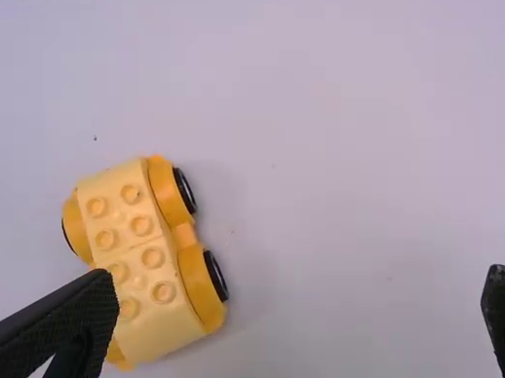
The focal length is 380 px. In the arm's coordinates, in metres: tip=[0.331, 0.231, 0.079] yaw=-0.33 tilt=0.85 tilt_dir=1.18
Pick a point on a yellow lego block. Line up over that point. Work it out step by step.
Yellow lego block: pixel (129, 221)
Going straight down, the gripper lands at: (284, 299)
Gap right in the picture ≈ -0.071 m
Gap up in the picture ≈ 0.032 m
Picture right, in the arm's axes = (cos(yaw), sin(yaw)) = (cos(-0.33), sin(-0.33)) = (0.946, -0.324)
Picture up, in the arm's axes = (-sin(yaw), cos(yaw)) = (0.324, 0.946)
Move = gap right × picture right + gap up × picture up = -0.071 × (0.946, -0.324) + 0.032 × (0.324, 0.946) = (-0.057, 0.053) m
Goal = tip + move = (0.331, 0.231) + (-0.057, 0.053) = (0.274, 0.284) m
Distance to move = √((-0.057)² + 0.053²) = 0.078 m
Lined up before moving (within 0.02 m)? 0.078 ≥ 0.02, so no
